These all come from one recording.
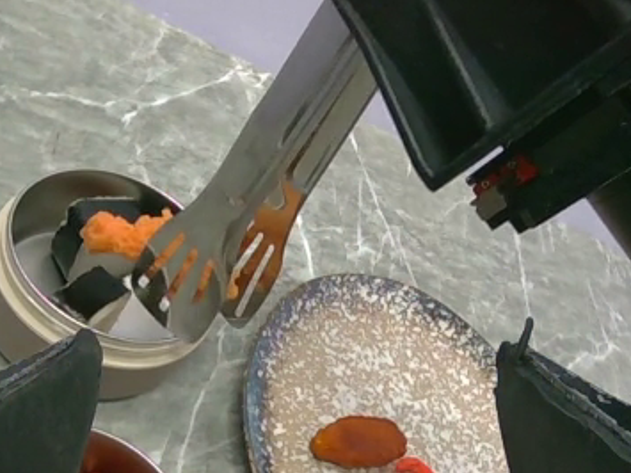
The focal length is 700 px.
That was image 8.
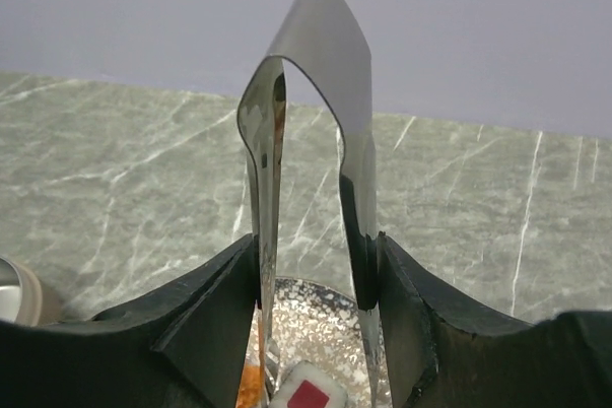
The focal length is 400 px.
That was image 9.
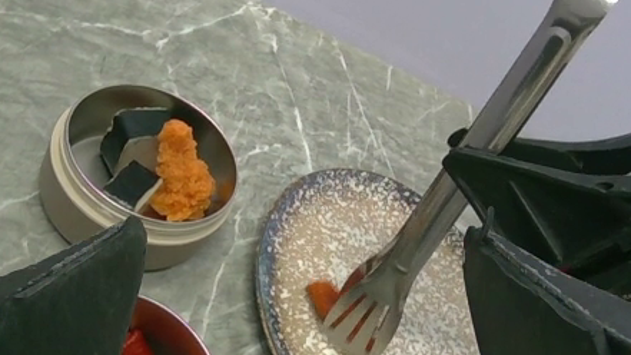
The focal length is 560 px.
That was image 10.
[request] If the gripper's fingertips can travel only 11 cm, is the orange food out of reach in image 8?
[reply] Yes
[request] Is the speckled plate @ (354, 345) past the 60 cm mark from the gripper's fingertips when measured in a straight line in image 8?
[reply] No
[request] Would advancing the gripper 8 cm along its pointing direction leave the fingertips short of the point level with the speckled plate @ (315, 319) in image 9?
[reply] No
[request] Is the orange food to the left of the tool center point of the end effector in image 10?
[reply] Yes
